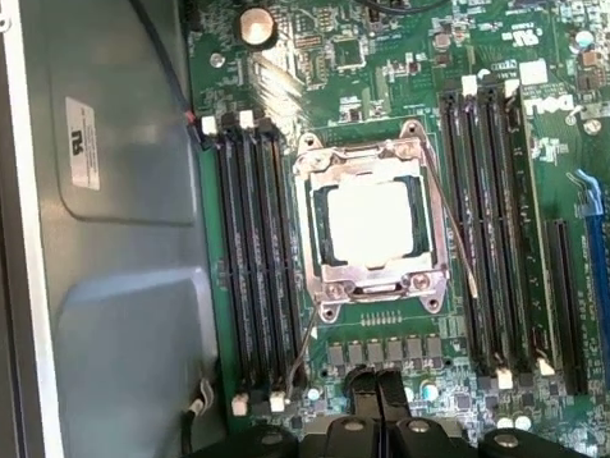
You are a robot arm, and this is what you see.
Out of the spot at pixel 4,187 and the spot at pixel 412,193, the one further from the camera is the spot at pixel 412,193.
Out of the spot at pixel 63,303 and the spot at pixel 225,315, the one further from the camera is the spot at pixel 225,315.
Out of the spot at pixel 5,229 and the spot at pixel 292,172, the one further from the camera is the spot at pixel 292,172.
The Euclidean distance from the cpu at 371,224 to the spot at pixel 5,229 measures 17.3 centimetres.
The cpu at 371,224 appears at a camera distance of 26.5 centimetres.
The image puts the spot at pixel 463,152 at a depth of 26.6 centimetres.
